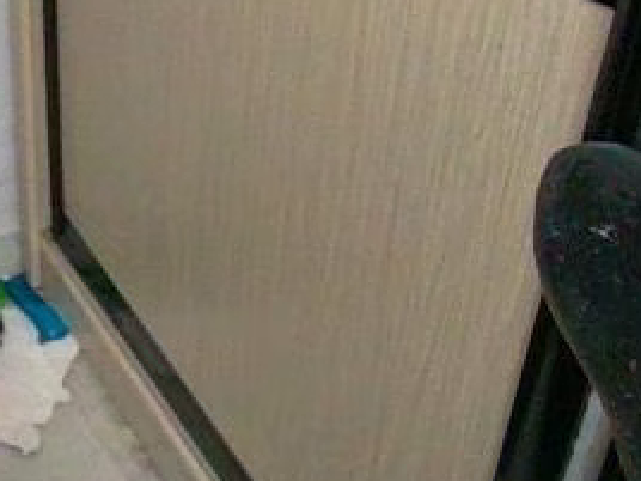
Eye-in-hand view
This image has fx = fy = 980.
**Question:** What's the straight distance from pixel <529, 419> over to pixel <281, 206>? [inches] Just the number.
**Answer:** 10.2

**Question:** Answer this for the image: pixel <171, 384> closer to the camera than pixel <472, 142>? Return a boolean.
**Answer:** false

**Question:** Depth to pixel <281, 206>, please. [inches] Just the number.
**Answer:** 30.0

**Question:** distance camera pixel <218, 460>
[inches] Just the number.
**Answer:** 37.7

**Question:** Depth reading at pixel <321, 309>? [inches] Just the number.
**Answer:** 29.5

